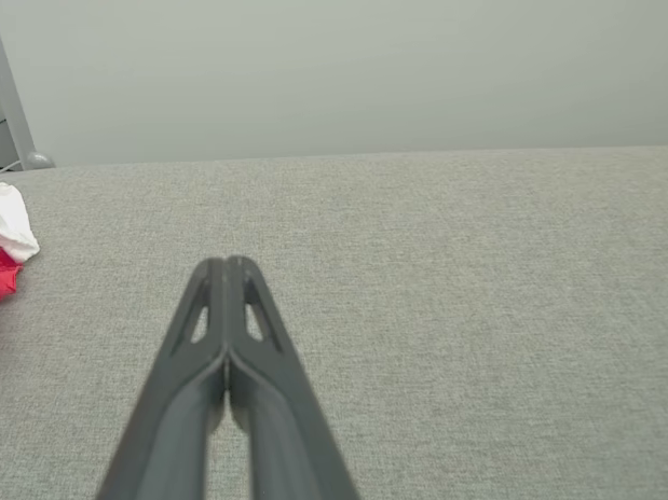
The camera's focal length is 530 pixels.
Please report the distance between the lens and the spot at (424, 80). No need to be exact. Approx. 67 cm.
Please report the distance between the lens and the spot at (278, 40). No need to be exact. Approx. 61 cm.
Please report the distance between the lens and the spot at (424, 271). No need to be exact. Approx. 34 cm.
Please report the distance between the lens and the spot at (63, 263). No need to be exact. Approx. 32 cm.
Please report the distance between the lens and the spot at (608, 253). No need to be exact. Approx. 36 cm.
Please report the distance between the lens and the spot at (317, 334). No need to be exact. Approx. 29 cm.
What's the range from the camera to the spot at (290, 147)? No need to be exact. Approx. 71 cm.
